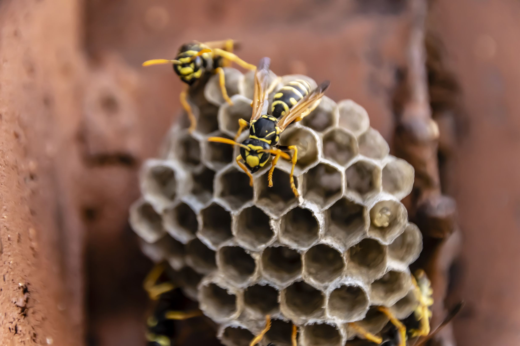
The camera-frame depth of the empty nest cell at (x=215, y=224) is 0.074 m.
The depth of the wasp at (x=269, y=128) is 0.064 m.
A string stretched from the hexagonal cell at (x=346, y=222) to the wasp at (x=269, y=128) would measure 0.016 m.
